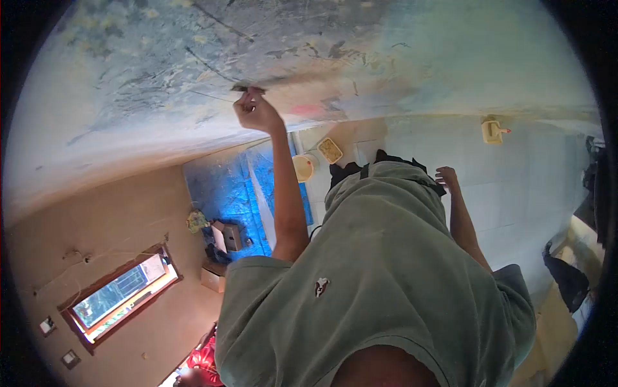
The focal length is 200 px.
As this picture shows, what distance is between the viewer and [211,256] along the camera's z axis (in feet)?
7.586

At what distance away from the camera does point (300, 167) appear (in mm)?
1338

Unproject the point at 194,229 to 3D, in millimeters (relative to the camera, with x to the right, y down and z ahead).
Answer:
(-1296, 367, 2006)

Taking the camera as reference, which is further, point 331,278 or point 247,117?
point 247,117

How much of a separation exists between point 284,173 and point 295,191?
4.5 cm

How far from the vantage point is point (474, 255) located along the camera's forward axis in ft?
0.903

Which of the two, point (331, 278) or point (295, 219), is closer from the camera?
point (331, 278)

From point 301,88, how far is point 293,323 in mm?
502

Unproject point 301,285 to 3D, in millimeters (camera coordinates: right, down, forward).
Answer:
(-6, 106, 224)

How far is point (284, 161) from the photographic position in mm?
414

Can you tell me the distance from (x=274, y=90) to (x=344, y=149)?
3.233 feet

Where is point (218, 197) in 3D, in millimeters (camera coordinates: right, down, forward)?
(-889, -3, 1860)

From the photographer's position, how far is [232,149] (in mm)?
1630

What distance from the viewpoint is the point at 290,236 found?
1.282 feet

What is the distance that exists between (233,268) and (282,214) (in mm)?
153

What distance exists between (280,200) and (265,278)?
7.25 inches

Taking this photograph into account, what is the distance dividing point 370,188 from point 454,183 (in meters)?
0.327

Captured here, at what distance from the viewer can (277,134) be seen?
0.407 m

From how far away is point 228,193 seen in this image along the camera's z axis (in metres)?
1.801

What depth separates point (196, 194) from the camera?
197.7 cm
